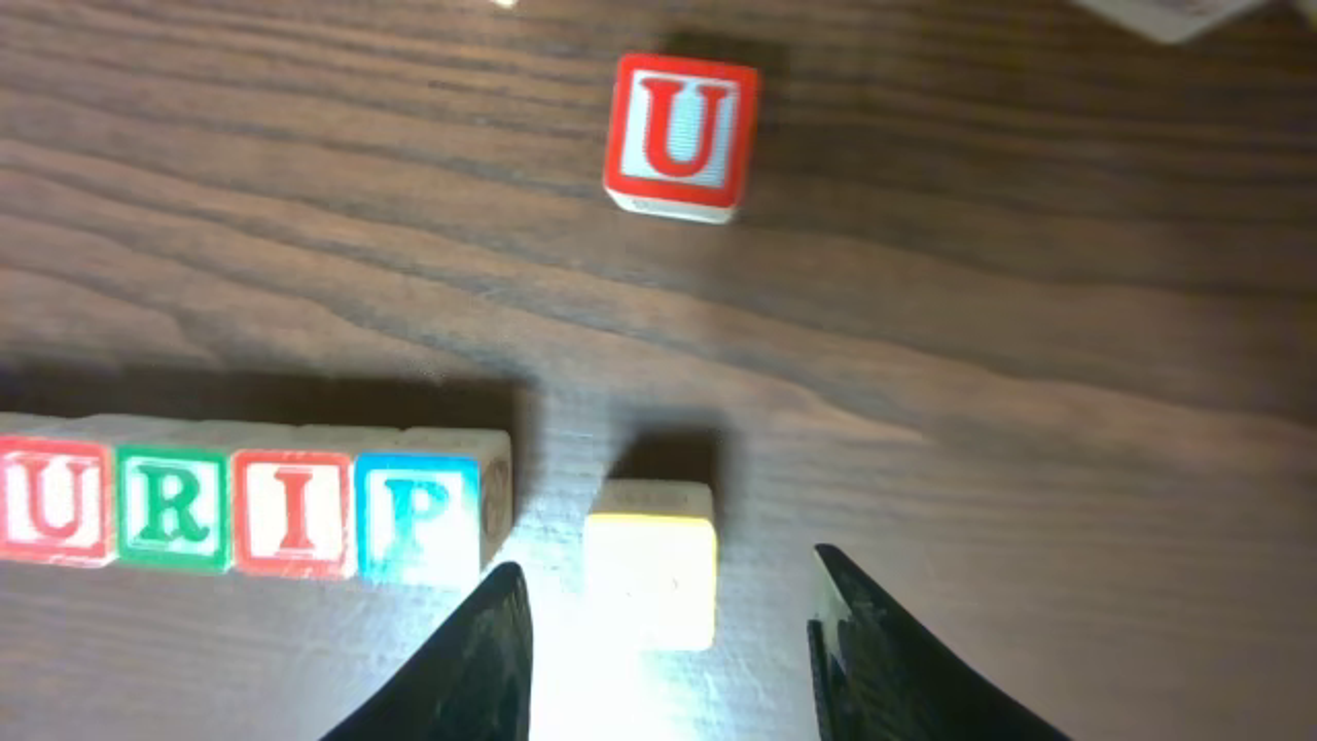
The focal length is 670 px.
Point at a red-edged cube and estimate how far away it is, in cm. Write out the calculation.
Location: (56, 476)
Edges: (57, 441), (57, 562)
Size in the image = 562 − 441 = 121 px
Real size ≈ 3.0 cm
Distance = focal length × real size / size in the image = 670 × 3.0 / 121 = 16.6 cm
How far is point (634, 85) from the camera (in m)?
0.14
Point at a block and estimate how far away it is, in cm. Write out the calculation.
Location: (684, 99)
Edges: (611, 128), (749, 147)
Size in the image = √((749 − 611)² + (147 − 128)²) = 139 px
Real size ≈ 3.0 cm
Distance = focal length × real size / size in the image = 670 × 3.0 / 139 = 14.5 cm
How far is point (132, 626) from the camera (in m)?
0.20
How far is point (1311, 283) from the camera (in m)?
0.17
